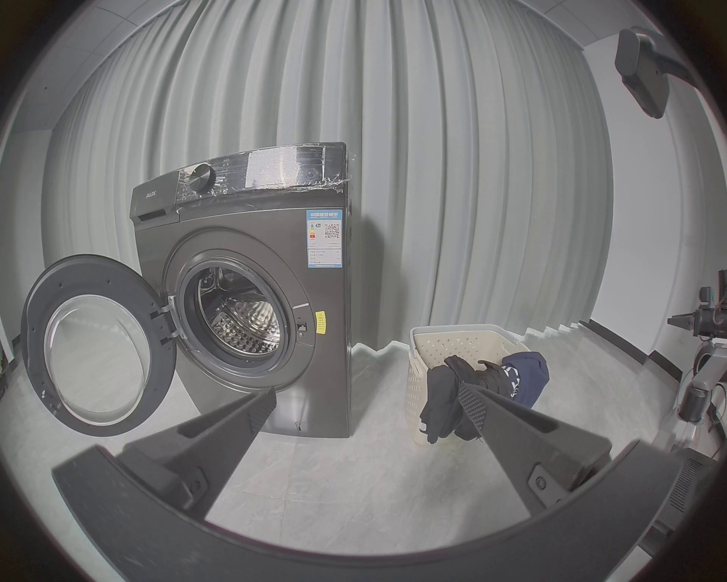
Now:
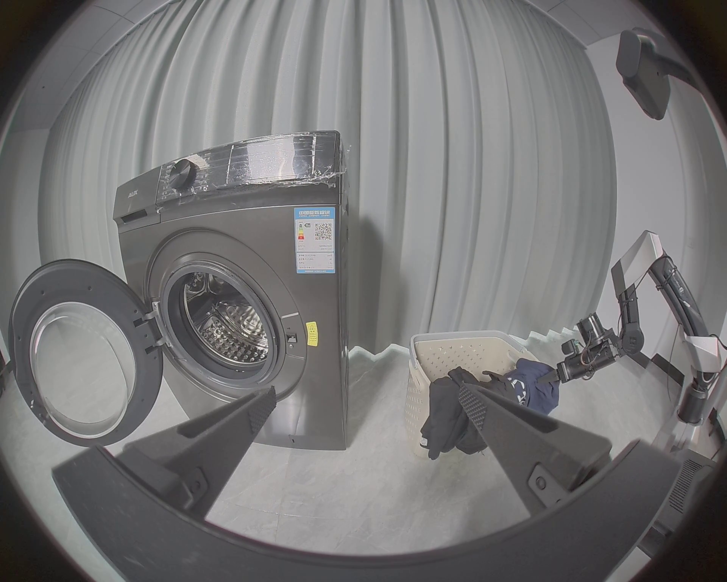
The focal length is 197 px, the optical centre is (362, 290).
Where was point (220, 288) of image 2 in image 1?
[230, 285]
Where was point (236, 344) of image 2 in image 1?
[244, 338]
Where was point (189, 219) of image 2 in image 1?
[208, 219]
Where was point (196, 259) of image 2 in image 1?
[213, 255]
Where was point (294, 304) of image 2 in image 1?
[305, 295]
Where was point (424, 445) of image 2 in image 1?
[423, 430]
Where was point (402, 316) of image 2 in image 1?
[402, 312]
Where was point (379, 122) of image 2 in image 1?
[380, 127]
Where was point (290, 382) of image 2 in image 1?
[298, 369]
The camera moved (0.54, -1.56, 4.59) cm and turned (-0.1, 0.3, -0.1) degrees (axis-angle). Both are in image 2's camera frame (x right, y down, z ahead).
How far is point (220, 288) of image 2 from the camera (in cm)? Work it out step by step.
In image 1: (230, 285)
Lens distortion: too large to triangulate
Depth by eye ~ 65.3 cm
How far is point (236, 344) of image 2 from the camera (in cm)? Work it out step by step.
In image 1: (244, 338)
Lens distortion: too large to triangulate
Depth by eye ~ 58.2 cm
